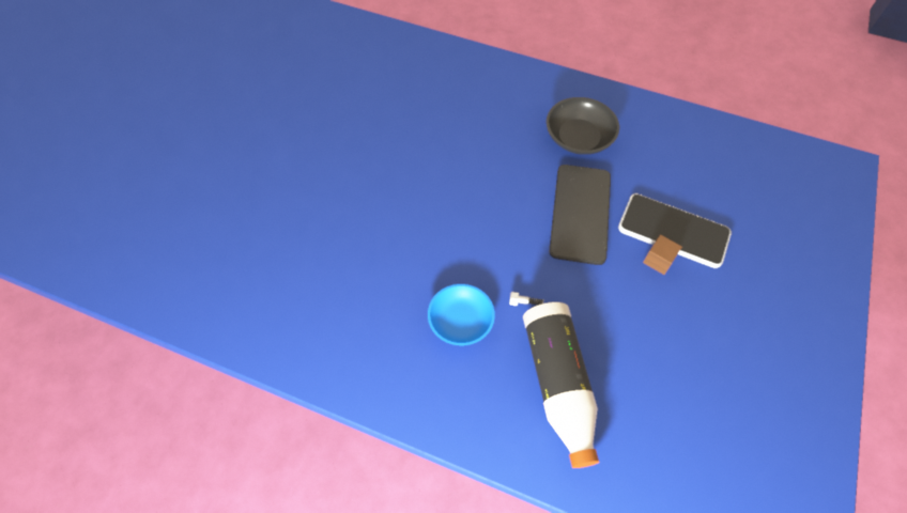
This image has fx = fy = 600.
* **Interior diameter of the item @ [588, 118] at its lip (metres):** 0.10
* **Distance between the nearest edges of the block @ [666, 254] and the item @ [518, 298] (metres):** 0.15
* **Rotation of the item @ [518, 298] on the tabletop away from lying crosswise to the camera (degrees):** 9
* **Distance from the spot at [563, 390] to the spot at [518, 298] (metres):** 0.14
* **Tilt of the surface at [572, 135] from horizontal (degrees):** 0
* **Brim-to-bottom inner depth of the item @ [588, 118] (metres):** 0.02
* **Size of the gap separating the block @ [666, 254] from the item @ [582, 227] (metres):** 0.05
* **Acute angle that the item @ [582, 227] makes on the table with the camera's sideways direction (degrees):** 80
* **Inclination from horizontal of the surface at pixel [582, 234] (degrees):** 0
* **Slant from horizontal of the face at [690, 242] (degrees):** 0
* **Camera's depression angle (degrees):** 60
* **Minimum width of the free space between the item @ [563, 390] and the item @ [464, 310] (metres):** 0.04
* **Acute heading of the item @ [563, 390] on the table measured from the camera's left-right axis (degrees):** 81
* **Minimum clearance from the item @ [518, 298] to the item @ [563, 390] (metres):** 0.02
